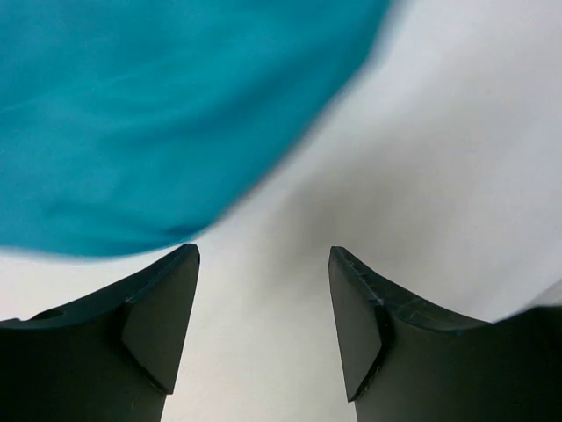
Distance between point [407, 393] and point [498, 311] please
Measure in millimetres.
Around 256 mm, point to point.
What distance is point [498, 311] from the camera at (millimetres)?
Looks like 268 mm.
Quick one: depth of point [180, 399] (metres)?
Roughly 0.346 m from the viewpoint.
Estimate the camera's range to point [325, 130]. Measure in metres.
About 0.231 m.
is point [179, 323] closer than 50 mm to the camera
no
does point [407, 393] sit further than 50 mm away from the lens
yes
